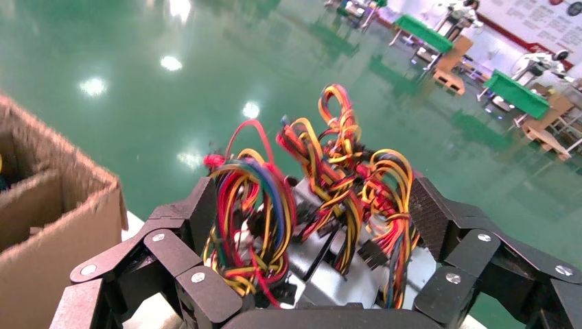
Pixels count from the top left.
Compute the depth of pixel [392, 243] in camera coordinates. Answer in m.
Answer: It's 0.30 meters away.
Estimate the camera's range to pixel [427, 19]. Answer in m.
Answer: 5.33 meters.
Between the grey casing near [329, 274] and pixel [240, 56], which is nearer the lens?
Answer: It's the grey casing near [329, 274].
